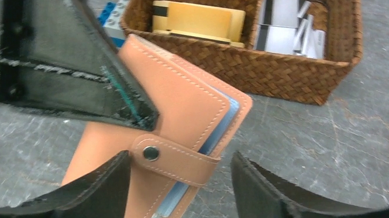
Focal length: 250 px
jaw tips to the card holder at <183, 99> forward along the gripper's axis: 2.0 centimeters
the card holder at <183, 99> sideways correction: 0.1 centimeters to the right
